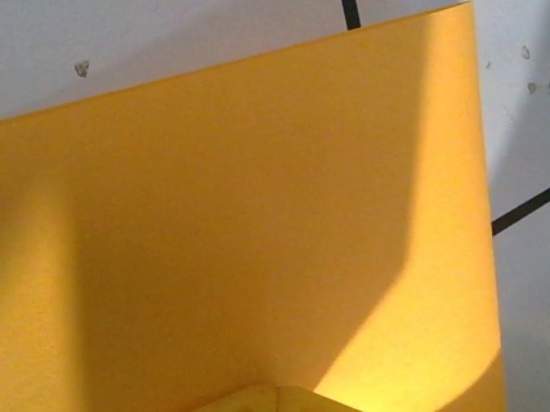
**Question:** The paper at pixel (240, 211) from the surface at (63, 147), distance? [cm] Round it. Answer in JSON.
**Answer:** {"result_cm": 3}

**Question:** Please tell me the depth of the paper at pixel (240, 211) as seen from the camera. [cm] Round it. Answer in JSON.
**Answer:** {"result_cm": 8}

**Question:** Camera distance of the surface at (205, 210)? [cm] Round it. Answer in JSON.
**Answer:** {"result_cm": 8}

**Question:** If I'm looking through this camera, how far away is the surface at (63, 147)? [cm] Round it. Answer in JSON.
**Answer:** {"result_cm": 7}

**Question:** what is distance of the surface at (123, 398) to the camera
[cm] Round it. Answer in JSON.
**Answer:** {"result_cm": 7}

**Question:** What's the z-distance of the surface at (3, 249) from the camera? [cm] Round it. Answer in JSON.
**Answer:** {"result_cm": 6}

